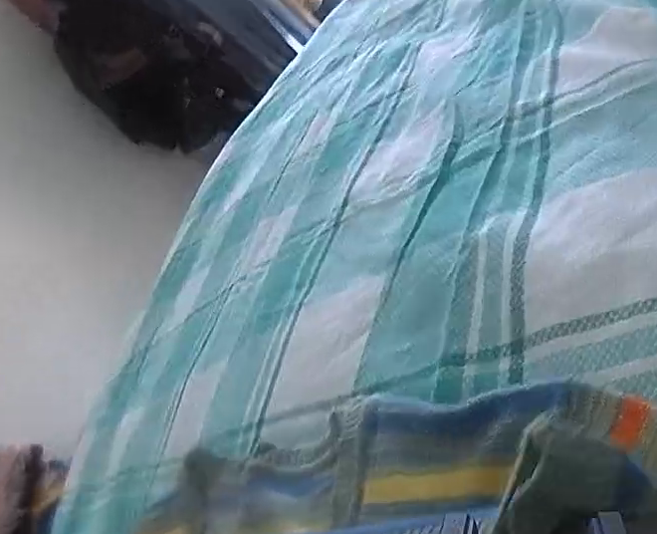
Given the spot at column 317, row 446 and the spot at column 69, row 96, return the one closer to the camera.
Answer: spot at column 317, row 446
Report the depth value at the spot at column 120, row 532. In centimeters, please.
Answer: 44.7
For this image, determine the depth of the spot at column 12, row 462. In centimeters, please.
Answer: 142.6
Could you tell me how far apart the spot at column 499, row 397 and the spot at column 271, row 363 really are? In centimeters, please.
Answer: 20.0
Which one is farther, camera-wise: the spot at column 559, row 186 or the spot at column 499, row 397?
Answer: spot at column 559, row 186
